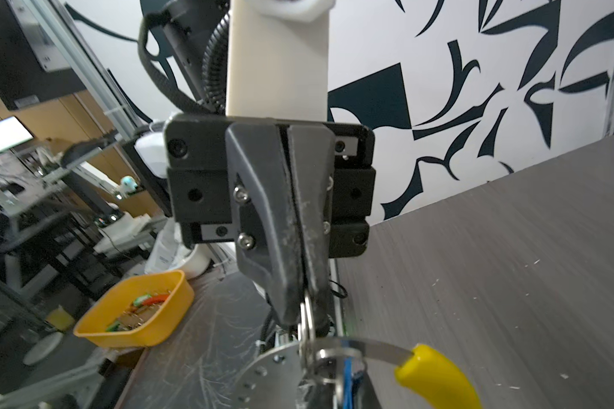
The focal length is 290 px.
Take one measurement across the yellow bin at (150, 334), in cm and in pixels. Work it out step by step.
Physical size ≈ 25.5 cm
Edge pixels: (79, 320), (190, 304)
Apparent size = √((190 - 79)² + (320 - 304)²) = 112 px
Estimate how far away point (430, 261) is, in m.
0.545
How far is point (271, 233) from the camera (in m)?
0.089
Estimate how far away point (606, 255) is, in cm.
44.1
